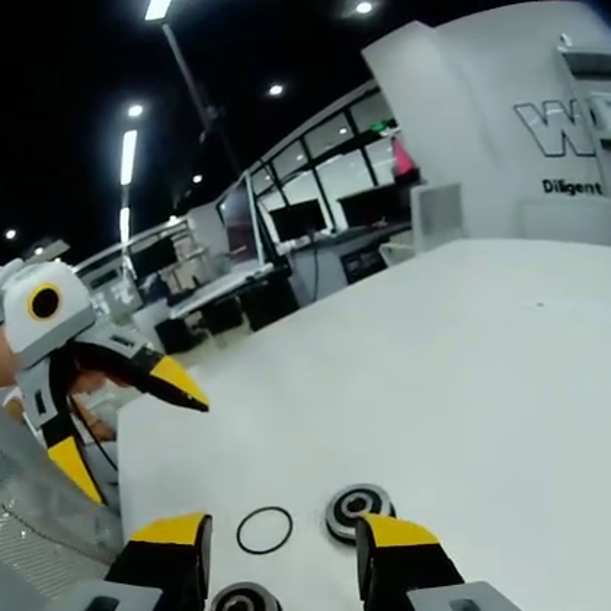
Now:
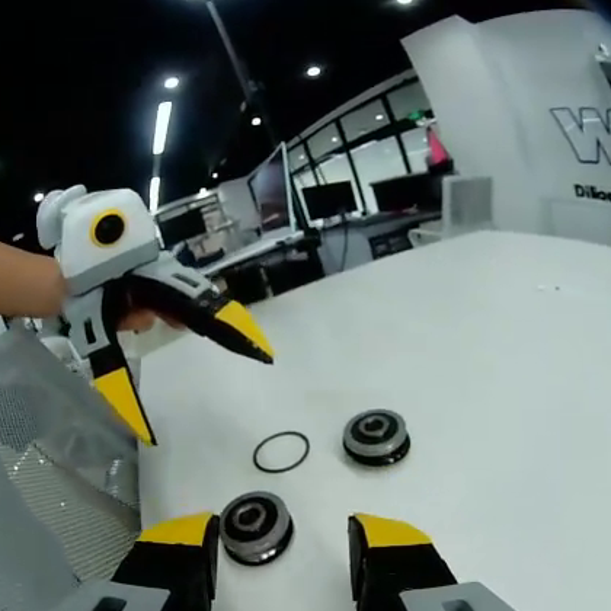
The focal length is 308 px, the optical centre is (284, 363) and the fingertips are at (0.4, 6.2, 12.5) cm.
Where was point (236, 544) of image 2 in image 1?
out of view
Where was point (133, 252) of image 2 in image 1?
[70, 321]
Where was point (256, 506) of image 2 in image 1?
[243, 599]
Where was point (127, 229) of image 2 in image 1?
[61, 300]
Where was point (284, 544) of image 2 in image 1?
out of view
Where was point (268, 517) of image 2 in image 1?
[256, 610]
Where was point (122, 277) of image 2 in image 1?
[65, 345]
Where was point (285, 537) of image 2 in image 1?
out of view
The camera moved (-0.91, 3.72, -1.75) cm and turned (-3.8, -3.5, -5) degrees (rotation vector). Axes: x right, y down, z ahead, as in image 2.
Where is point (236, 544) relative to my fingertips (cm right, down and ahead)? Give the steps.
Match in image 1: out of view, so can't triangulate
Depth by eye ≈ 13.9 cm
Right of the camera ≈ -2.5 cm
Down from the camera ≈ 9.4 cm
Offset = (right, down, depth) - fingertips = (-2.5, 9.4, 13.9) - (0.4, 6.2, 12.5) = (-2.9, 3.2, 1.4) cm
Is that point where the fingertips would close? no
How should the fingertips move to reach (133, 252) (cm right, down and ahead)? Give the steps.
Match in image 1: (70, 321)
Lens distortion: too large to triangulate
Depth by eye ≈ 19.6 cm
Right of the camera ≈ -11.1 cm
Down from the camera ≈ -8.2 cm
Offset = (right, down, depth) - fingertips = (-11.1, -8.2, 19.6) - (0.4, 6.2, 12.5) = (-11.5, -14.4, 7.1) cm
Is that point where the fingertips would close? no
